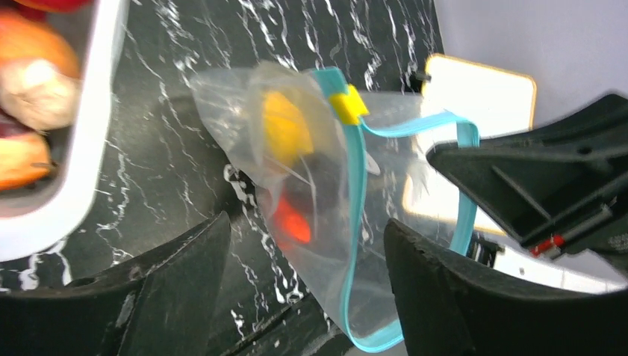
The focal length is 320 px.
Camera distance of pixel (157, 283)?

3.1 in

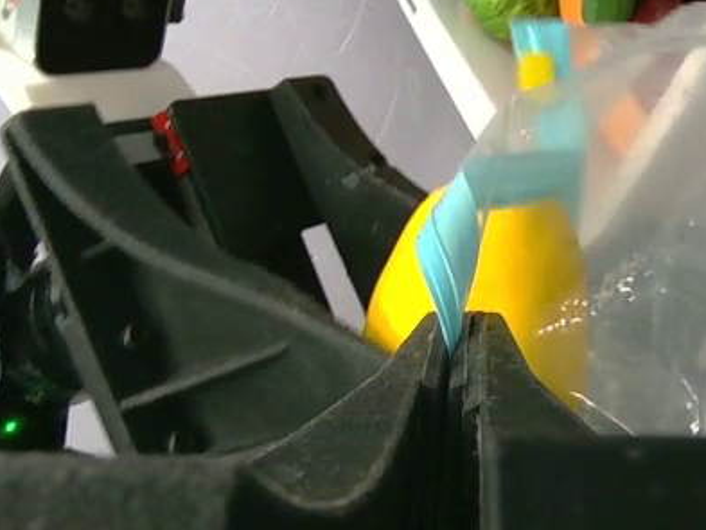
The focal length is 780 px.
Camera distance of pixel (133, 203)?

7.9 in

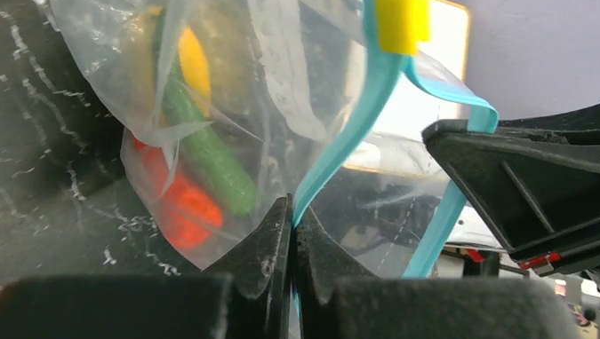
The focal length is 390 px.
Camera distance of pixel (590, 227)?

7.4 in

